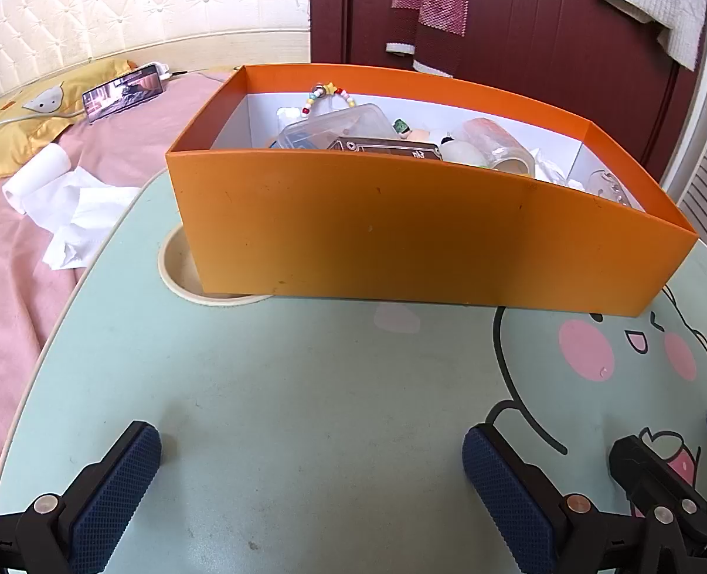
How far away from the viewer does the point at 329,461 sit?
0.10m

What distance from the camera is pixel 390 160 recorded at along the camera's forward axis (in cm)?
10.1

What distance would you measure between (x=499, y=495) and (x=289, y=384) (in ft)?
0.26

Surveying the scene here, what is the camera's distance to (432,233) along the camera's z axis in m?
0.12

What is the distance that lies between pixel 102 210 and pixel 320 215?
0.26 meters

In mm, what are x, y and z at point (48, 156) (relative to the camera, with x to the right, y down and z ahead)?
(-410, -199, 343)

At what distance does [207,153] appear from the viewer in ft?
0.32

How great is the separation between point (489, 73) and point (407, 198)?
0.64 m

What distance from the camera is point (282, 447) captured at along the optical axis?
10.4 centimetres

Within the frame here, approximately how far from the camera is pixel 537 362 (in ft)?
0.45

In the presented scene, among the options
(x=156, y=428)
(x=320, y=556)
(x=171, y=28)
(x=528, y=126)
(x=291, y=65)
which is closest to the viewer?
(x=320, y=556)

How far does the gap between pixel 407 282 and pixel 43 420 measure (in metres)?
0.16

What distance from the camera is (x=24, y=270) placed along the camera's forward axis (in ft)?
0.75

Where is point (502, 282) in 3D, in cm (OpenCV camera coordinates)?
(6.2, -0.3, 14.2)

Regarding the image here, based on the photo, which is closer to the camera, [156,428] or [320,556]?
[320,556]

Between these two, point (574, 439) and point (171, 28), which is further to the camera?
point (171, 28)

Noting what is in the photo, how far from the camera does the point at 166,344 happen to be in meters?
0.13

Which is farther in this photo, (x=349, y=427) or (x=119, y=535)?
(x=349, y=427)

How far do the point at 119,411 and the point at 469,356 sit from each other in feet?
0.44

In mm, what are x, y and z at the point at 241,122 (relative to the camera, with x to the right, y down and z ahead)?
(-60, -94, 181)

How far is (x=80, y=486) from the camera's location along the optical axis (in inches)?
2.24

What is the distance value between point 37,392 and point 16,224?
36.9 centimetres

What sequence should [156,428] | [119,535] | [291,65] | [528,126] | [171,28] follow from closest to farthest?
[119,535] < [156,428] < [291,65] < [528,126] < [171,28]
